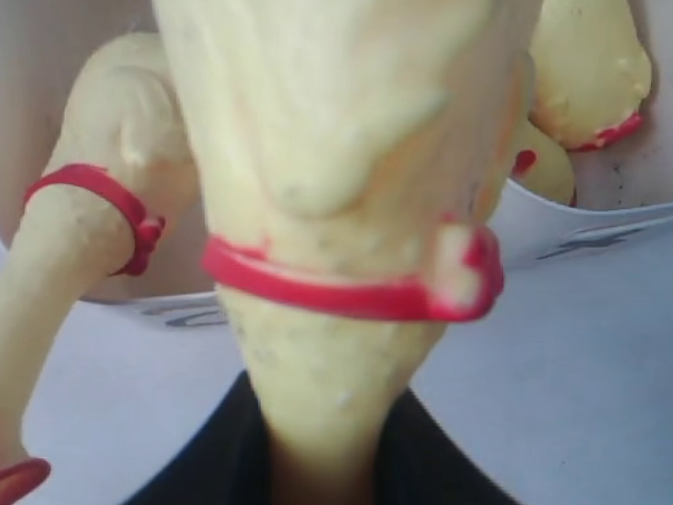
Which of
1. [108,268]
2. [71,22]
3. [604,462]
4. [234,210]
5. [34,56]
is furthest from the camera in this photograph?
[604,462]

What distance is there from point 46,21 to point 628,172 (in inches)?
13.80

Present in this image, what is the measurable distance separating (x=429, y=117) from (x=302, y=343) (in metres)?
0.04

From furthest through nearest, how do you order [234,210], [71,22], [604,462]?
[604,462]
[71,22]
[234,210]

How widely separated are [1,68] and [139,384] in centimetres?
18.4

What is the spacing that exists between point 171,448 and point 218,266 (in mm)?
298

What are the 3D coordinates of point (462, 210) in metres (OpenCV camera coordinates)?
(0.018, -0.006, 0.090)

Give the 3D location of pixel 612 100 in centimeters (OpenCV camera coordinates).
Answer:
(15.9, -8.7, 37.5)

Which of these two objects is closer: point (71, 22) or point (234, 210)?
point (234, 210)

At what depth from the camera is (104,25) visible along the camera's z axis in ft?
1.26

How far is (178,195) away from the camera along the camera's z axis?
0.24 meters

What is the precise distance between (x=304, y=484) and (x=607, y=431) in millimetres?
332

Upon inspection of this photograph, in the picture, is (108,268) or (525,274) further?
(525,274)

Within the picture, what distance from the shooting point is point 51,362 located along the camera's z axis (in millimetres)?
360

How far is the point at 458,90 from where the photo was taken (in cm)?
7.6

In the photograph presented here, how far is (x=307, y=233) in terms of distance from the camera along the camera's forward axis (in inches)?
3.12

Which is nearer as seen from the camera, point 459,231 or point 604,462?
point 459,231

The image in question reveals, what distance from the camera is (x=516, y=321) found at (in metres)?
0.39

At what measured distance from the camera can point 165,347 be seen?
1.210ft

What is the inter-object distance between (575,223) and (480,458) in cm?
16.3

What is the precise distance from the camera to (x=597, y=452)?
0.38m

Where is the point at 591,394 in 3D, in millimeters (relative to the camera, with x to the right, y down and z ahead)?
(150, 83, 386)

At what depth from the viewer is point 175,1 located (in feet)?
0.25
